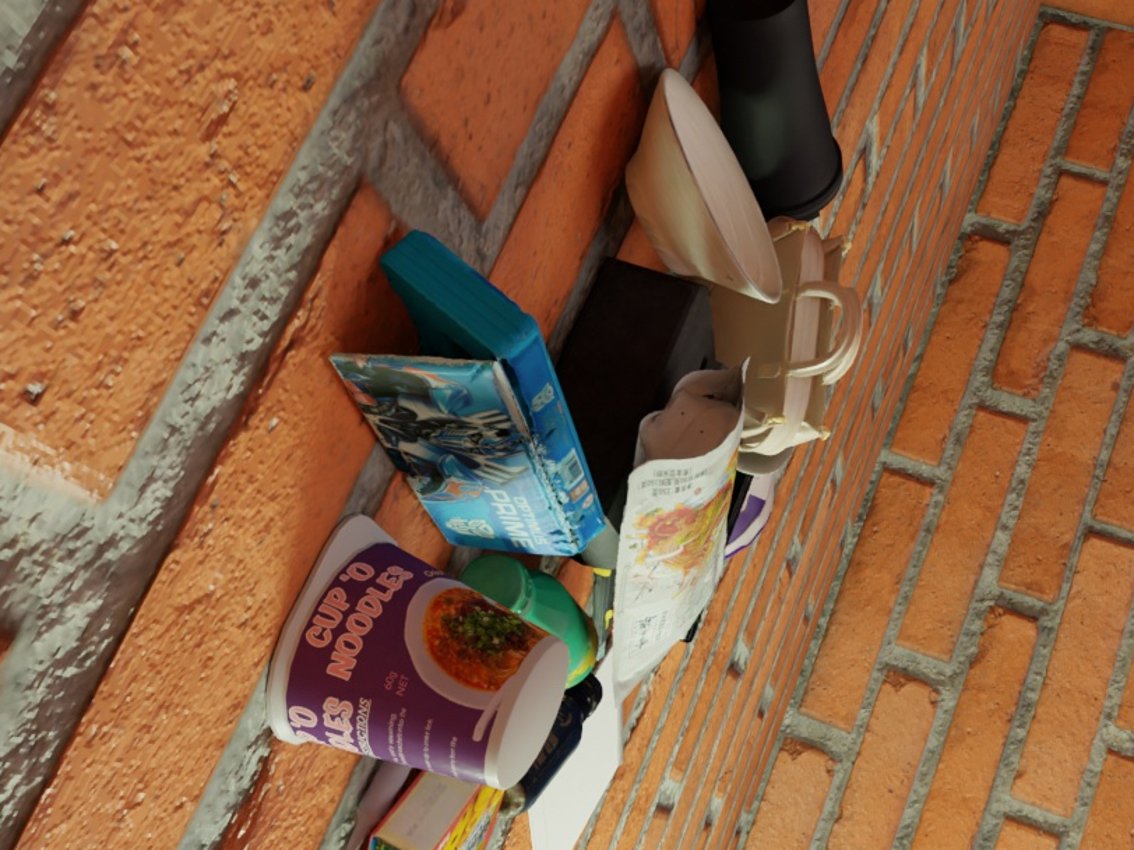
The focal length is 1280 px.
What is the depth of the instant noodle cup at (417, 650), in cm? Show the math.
Edge pixels: (291, 610), (543, 746)
Actual span ≈ 15.2 cm
Span in pixels = √((543 - 291)² + (746 - 610)²) = 286 px
Depth = focal length × actual span / span in pixels = 1280 × 15.2 / 286 = 68.0 cm
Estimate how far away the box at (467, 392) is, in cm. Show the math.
Edge pixels: (379, 259), (580, 556)
Actual span ≈ 19.7 cm
Span in pixels = √((580 - 379)² + (556 - 259)²) = 359 px
Depth = focal length × actual span / span in pixels = 1280 × 19.7 / 359 = 70.2 cm
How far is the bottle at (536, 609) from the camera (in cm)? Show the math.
Edge pixels: (472, 560), (589, 676)
Actual span ≈ 11.3 cm
Span in pixels = √((589 - 472)² + (676 - 560)²) = 165 px
Depth = focal length × actual span / span in pixels = 1280 × 11.3 / 165 = 87.7 cm
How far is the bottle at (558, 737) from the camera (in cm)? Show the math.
Edge pixels: (595, 675), (509, 816)
Actual span ≈ 13.3 cm
Span in pixels = √((595 - 509)² + (816 - 675)²) = 165 px
Depth = focal length × actual span / span in pixels = 1280 × 13.3 / 165 = 103.2 cm
